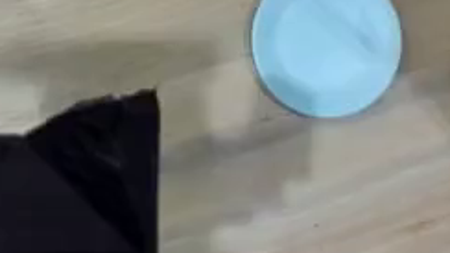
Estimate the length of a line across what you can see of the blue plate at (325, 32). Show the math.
True span ~ 11.4 cm
Edges: (251, 40), (401, 40)
Span in pixels = 401 - 251 = 150 px
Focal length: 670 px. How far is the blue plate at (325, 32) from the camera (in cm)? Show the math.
Depth = focal length * true span / span in pixels = 670 * 11.4 / 150 = 50.9 cm
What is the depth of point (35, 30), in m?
0.484
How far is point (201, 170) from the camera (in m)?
0.493
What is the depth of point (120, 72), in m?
0.489
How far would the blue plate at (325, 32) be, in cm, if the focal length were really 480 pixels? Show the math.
Depth = focal length * true span / span in pixels = 480 * 11.4 / 150 = 36.5 cm
